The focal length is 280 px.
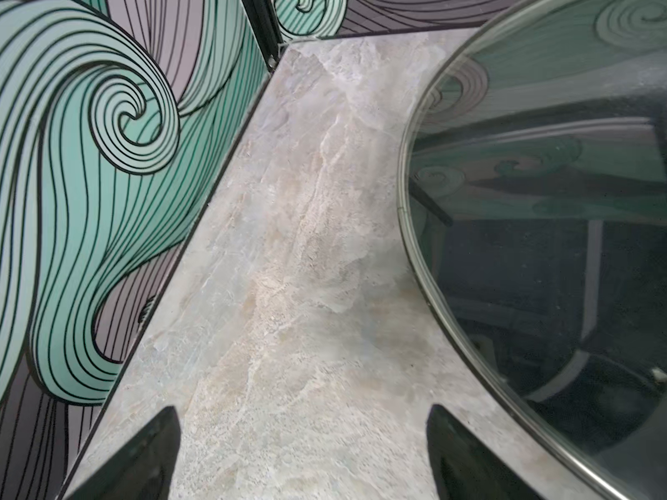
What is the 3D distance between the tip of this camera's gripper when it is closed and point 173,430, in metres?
0.04

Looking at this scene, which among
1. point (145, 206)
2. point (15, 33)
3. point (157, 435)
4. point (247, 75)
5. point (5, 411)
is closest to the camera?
point (157, 435)

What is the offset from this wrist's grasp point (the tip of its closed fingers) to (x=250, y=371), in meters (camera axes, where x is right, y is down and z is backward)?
(-0.063, 0.048, -0.144)

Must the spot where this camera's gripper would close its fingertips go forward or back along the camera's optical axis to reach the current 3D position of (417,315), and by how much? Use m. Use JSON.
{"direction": "forward", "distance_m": 0.134}

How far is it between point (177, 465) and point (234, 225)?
217 millimetres

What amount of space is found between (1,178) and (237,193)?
201 millimetres

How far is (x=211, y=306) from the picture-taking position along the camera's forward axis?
0.898 ft

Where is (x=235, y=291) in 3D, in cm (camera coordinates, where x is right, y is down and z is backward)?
(-10.1, 4.0, -27.4)

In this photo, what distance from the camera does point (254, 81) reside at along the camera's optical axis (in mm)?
436

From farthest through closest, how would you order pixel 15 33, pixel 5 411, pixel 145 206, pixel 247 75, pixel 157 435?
pixel 247 75
pixel 145 206
pixel 5 411
pixel 15 33
pixel 157 435

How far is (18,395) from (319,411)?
0.27 metres

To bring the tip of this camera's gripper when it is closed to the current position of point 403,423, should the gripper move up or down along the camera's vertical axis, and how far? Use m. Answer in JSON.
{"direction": "down", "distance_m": 0.061}

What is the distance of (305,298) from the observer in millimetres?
254

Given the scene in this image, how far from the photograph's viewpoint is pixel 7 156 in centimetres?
18.8

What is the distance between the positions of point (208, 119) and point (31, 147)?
202mm

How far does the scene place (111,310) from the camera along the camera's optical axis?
0.28 metres

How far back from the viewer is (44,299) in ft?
0.73

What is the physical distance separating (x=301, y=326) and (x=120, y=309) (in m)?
0.22

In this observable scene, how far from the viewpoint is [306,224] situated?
0.29 metres

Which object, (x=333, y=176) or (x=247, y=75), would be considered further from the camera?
(x=247, y=75)

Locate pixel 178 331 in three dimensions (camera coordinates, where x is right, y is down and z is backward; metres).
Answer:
(-0.161, 0.078, -0.270)

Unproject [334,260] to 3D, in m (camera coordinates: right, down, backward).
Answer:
(-0.001, 0.010, -0.264)

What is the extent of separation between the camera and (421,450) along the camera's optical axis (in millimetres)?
192

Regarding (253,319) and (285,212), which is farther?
(285,212)

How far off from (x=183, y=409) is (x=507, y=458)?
0.25 m

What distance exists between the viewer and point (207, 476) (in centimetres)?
21.0

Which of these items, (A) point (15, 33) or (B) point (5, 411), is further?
(B) point (5, 411)
